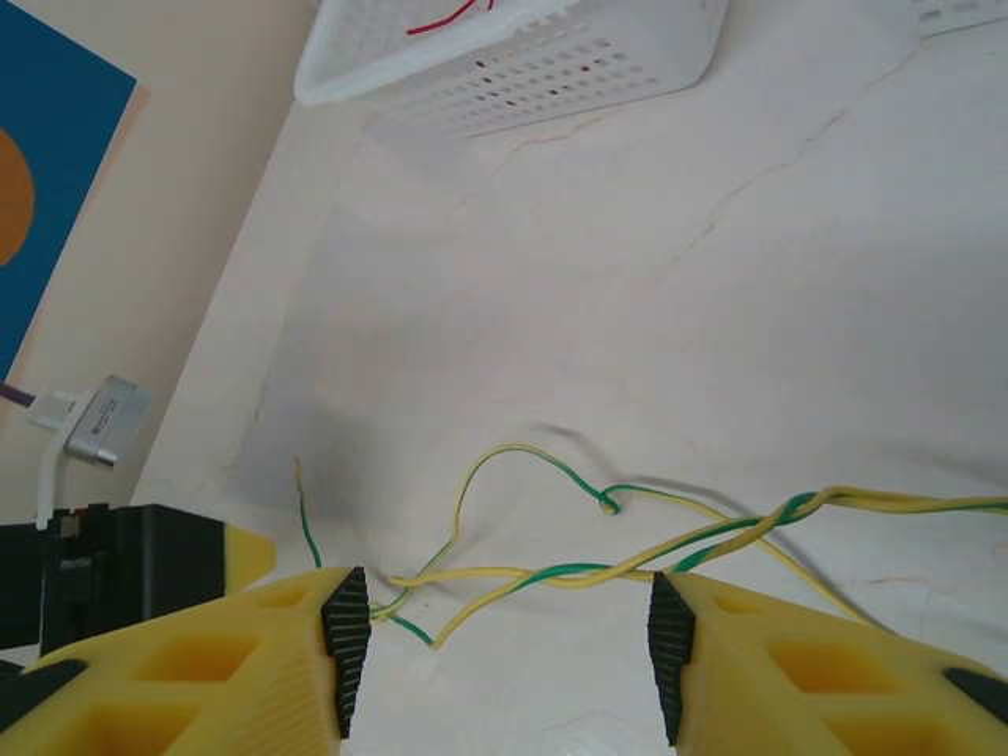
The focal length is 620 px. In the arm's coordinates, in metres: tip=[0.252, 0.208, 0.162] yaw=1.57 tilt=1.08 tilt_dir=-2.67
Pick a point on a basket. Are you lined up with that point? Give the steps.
Basket: pixel (523, 62)
Spot straight below the gripper: (808, 637)
Error right in the image: about -0.059 m
Error up in the image: about 0.248 m
Image right, in the arm's axes = (cos(yaw), sin(yaw)) = (cos(1.57), sin(1.57)) = (0.001, 1.000)
Image up, in the arm's axes = (-sin(yaw), cos(yaw)) = (-1.000, 0.001)
Move = error right * image right + error up * image up = -0.059 * (0.001, 1.000) + 0.248 * (-1.000, 0.001) = (-0.248, -0.059) m
Target = tip + move = (0.252, 0.208) + (-0.248, -0.059) = (0.004, 0.149) m
Distance to move = sqrt((-0.248)^2 + (-0.059)^2) = 0.255 m
Lined up (within 0.02 m)? 0.255 >= 0.02, so no
